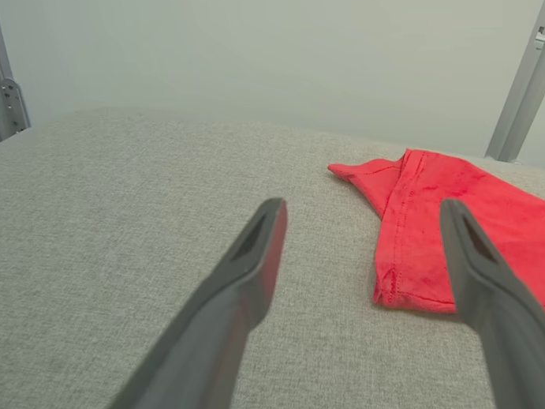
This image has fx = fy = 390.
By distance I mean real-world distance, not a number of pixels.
Measured point to point, point (349, 326) and point (483, 168) are 0.293 metres apart.
In camera coordinates, point (70, 400) has a depth of 0.197 metres.
Looking at point (431, 181) and point (422, 357), what sits nearer the lens is point (422, 357).
Straight-line distance, point (340, 339) to point (431, 181): 0.170 metres.
Point (349, 326) lies at roughly 0.224 metres from the camera.
Point (6, 352) is at a depth of 0.216 metres.
The vector from point (6, 352) to point (70, 400) has a length of 0.047 metres.
Between point (340, 339) and point (483, 168), the greater distance from the camera belongs to point (483, 168).
